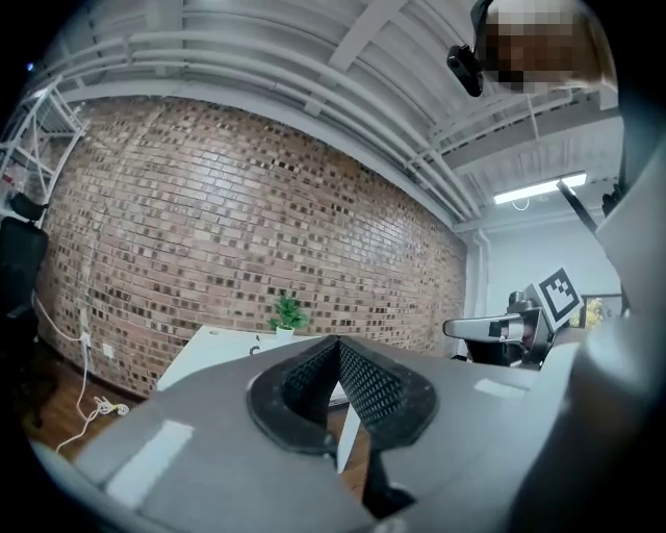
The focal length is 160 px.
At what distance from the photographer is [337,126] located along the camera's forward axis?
1.29 m

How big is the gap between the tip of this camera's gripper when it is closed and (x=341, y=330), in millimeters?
1175

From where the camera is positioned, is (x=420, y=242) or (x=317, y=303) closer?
(x=317, y=303)

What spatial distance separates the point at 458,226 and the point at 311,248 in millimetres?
2688

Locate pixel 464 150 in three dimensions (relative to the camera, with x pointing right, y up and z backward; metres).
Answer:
(1.544, 1.322, -1.304)

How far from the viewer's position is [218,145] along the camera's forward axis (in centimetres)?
79.4

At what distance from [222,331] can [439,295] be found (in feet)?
8.10

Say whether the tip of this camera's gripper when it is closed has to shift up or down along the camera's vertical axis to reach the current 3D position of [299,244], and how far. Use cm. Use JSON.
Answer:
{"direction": "up", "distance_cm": 17.2}

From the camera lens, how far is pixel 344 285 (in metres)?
1.22

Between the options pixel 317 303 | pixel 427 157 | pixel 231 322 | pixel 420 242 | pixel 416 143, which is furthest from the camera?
pixel 420 242

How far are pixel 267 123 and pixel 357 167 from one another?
2.913 ft

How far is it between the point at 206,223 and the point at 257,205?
13.36 inches

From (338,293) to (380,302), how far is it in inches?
18.03

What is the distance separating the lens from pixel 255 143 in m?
0.93

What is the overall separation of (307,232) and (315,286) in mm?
392

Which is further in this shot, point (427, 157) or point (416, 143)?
point (427, 157)

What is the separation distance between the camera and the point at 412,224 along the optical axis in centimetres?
172.5

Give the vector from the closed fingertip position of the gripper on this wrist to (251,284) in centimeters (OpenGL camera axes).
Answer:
(-52.4, -9.2, -78.5)

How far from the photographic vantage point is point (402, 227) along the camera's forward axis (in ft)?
5.30

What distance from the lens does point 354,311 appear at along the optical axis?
1.24 metres

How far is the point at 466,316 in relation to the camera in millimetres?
2425

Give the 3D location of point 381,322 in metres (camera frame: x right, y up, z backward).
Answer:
(0.436, -0.574, -1.382)

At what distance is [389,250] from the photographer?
4.882 feet

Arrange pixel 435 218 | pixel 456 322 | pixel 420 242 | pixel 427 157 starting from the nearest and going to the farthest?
pixel 456 322 → pixel 427 157 → pixel 420 242 → pixel 435 218

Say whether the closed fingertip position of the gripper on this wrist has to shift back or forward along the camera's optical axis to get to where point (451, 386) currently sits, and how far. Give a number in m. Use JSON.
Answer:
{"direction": "back", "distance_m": 0.072}

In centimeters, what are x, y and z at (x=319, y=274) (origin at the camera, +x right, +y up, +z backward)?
(-10.8, -9.5, -112.3)

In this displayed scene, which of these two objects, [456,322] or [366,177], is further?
[366,177]
